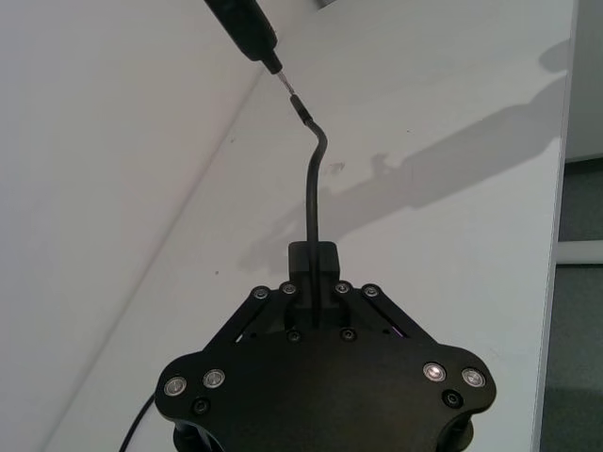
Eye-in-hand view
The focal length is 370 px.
**Question:** The point at (256, 169) — depth?
**Answer:** Approximately 59.2 cm

**Question:** Need depth of the point at (49, 95) from the camera.
**Answer:** Approximately 51.5 cm

**Question:** camera distance: the point at (481, 330) less than the point at (154, 145)? Reply YES or NO.
**Answer:** YES

